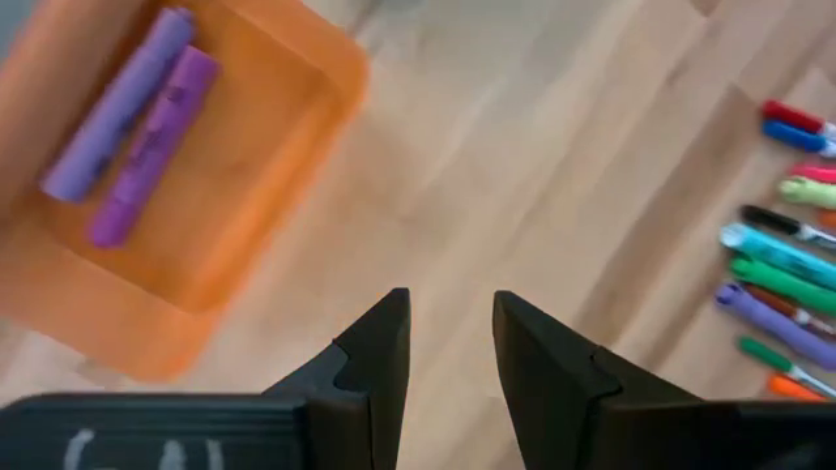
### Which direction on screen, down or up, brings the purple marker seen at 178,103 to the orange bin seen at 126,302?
down

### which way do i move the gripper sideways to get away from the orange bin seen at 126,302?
right

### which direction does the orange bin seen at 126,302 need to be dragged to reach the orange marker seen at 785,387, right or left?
right

